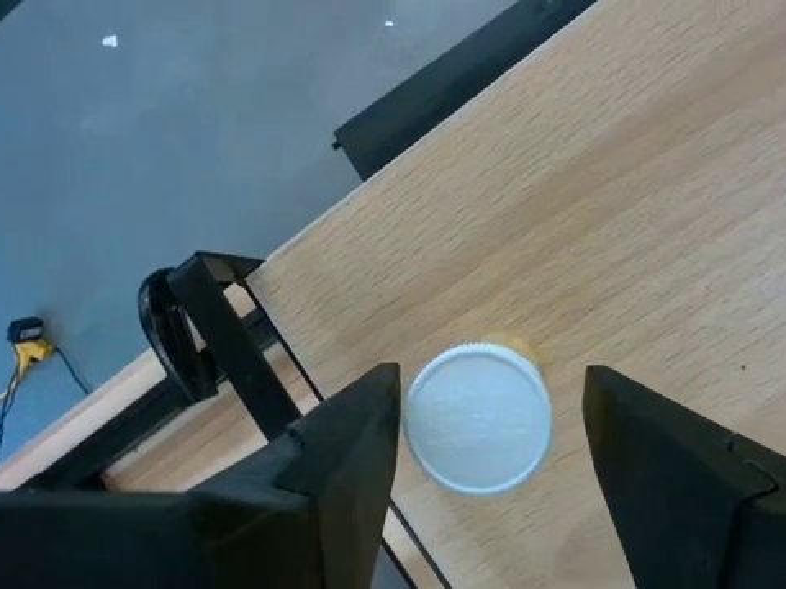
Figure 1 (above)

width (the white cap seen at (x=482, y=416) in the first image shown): 2.4 cm
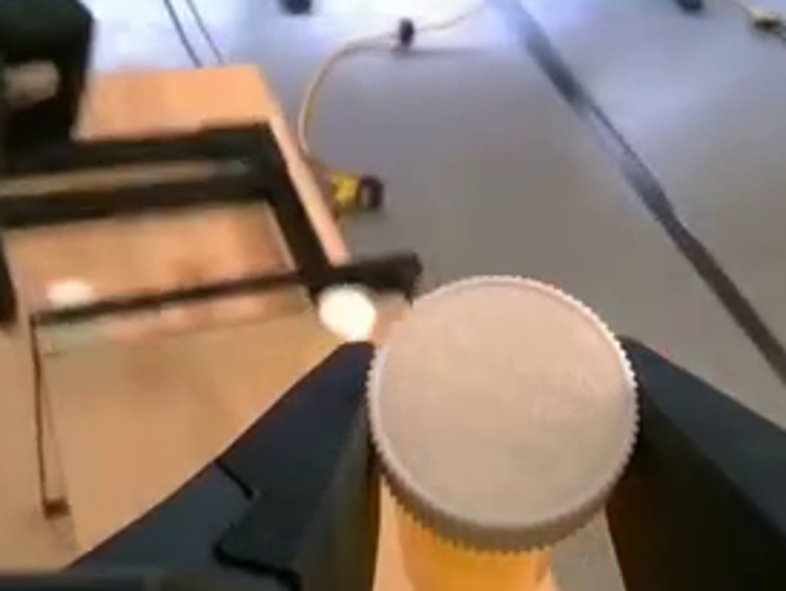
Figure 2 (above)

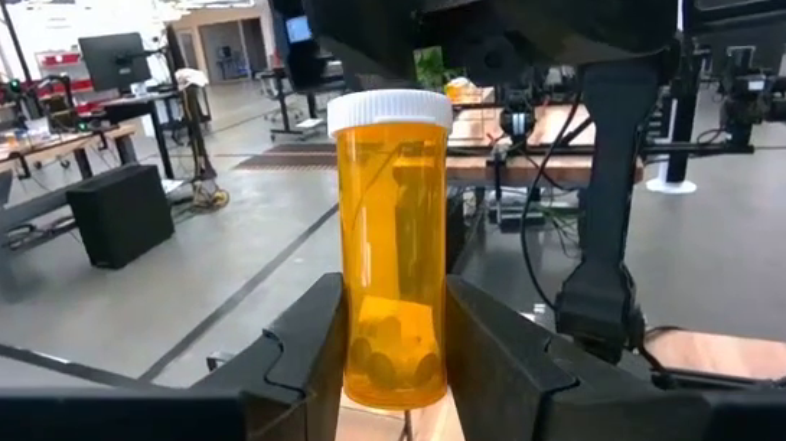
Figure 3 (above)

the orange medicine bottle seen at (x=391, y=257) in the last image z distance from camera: 9.3 cm
